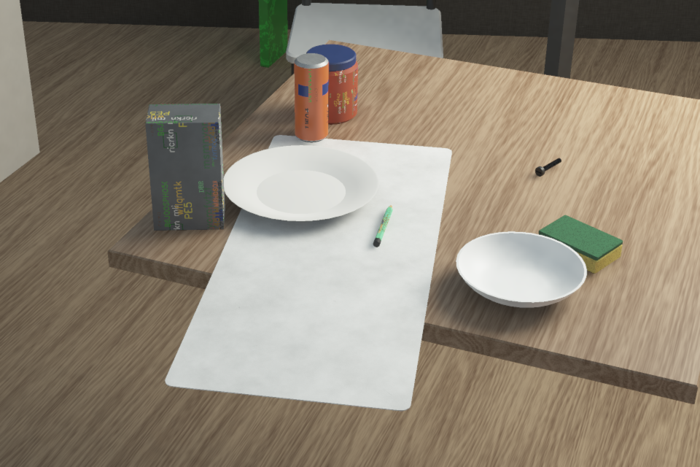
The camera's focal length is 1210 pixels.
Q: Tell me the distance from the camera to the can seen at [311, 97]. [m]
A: 1.89 metres
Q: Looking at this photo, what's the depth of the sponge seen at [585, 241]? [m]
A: 1.63 metres
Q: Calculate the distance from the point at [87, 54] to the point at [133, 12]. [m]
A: 0.33 metres
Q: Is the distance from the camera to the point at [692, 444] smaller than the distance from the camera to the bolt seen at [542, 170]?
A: No
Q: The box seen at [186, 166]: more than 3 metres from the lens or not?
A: No
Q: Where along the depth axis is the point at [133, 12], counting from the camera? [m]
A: 4.73 metres
